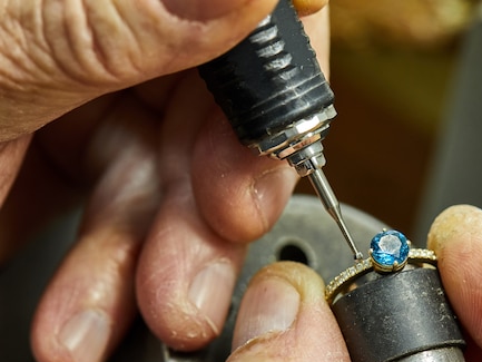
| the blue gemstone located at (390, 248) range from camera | 21.8 centimeters |
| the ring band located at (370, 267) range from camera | 22.0 centimeters |
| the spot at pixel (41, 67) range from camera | 21.3 centimeters |
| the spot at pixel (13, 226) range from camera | 29.9 centimeters |
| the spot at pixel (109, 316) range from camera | 26.1 centimeters |
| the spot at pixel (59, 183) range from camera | 31.0 centimeters |
